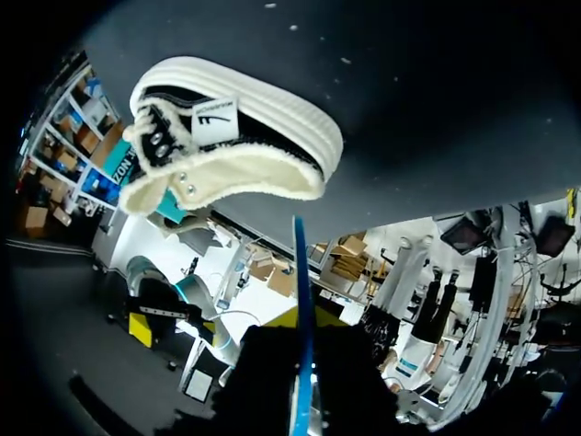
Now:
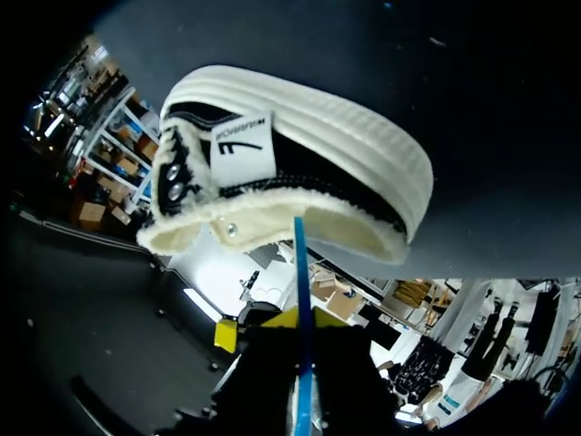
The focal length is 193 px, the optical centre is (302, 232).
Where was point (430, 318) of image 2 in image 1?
[371, 290]
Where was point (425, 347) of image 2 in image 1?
[370, 315]
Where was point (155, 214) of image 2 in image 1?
[146, 169]
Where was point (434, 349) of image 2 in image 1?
[380, 317]
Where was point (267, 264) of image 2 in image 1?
[204, 251]
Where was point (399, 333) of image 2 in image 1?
[342, 306]
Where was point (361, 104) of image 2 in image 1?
[297, 95]
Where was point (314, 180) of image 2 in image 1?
[263, 139]
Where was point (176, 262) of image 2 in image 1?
[117, 260]
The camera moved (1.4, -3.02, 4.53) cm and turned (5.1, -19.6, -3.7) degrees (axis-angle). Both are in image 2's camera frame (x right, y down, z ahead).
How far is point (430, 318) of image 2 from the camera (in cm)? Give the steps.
Same point in image 1: (371, 290)
Lens distortion: too large to triangulate
Depth: about 212.9 cm
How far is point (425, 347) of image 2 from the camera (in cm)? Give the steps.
Same point in image 1: (370, 315)
Lens distortion: too large to triangulate
Depth: about 122.4 cm
